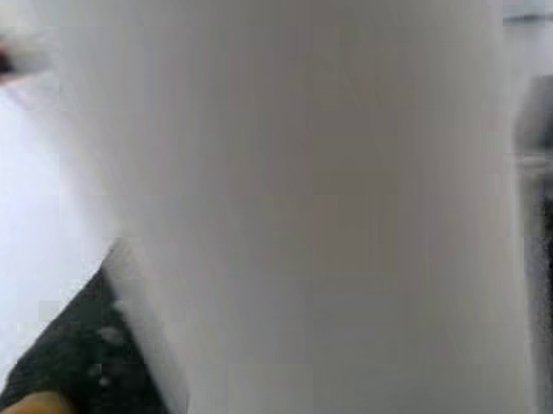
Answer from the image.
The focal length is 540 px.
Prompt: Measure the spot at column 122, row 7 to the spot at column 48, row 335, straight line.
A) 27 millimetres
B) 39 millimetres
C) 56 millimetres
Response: B)

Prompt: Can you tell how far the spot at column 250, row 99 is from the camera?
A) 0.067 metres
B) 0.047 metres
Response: B)

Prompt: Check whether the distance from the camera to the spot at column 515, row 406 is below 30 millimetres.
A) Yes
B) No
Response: B)

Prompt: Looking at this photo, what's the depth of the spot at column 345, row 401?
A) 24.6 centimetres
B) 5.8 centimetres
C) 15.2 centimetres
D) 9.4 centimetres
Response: B)

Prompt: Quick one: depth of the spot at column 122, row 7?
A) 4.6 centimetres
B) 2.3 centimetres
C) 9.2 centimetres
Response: A)

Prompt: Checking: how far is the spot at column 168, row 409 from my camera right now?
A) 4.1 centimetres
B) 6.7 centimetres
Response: B)

